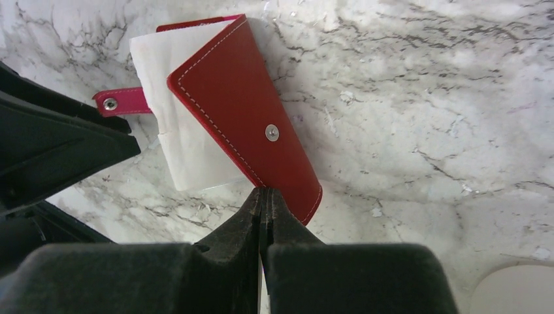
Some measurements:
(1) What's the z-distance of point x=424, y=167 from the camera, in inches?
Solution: 6.2 inches.
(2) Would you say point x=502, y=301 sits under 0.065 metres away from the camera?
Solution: No.
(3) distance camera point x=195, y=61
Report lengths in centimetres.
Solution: 12.7 centimetres.
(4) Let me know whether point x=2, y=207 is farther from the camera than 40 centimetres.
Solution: No.
